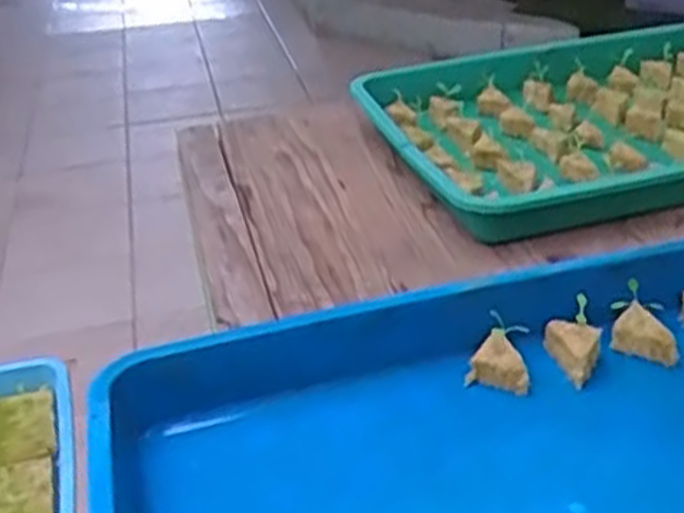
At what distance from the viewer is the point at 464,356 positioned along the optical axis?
56.5cm

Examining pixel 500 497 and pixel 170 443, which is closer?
pixel 500 497

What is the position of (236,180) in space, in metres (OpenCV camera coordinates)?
(-0.090, -0.065, 0.838)

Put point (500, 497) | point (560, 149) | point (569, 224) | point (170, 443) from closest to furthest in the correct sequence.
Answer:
point (500, 497) → point (170, 443) → point (569, 224) → point (560, 149)

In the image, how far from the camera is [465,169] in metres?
0.795

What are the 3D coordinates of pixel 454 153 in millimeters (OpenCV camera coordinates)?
(96, -88, 811)

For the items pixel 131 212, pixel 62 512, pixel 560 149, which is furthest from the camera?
pixel 131 212

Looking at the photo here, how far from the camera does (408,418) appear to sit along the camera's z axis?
54.6 cm

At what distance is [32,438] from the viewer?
0.992m

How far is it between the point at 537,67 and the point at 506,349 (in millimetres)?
459

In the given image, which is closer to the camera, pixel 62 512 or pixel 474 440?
pixel 474 440

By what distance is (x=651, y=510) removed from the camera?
0.456 meters

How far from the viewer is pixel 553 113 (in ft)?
2.868

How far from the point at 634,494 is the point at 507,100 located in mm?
520

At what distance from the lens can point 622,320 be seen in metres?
0.570

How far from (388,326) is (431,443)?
0.079 meters

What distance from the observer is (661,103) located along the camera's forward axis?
870mm

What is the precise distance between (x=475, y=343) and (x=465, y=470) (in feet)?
0.296

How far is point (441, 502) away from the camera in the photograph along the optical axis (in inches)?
19.02

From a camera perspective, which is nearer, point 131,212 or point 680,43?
point 680,43

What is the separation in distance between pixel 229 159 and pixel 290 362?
13.70 inches

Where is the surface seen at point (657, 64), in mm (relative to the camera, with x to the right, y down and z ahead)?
(316, -193, 934)

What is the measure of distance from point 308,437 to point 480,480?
10.3 centimetres
